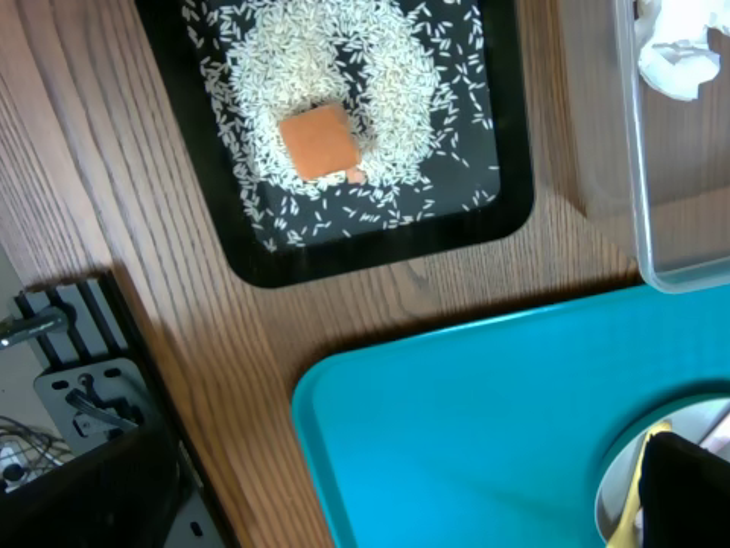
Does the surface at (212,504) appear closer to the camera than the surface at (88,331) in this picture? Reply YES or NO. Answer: NO
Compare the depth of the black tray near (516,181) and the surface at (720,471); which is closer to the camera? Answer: the surface at (720,471)
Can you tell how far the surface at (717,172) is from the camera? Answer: 12.6 inches
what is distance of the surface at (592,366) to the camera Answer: 14.7 inches
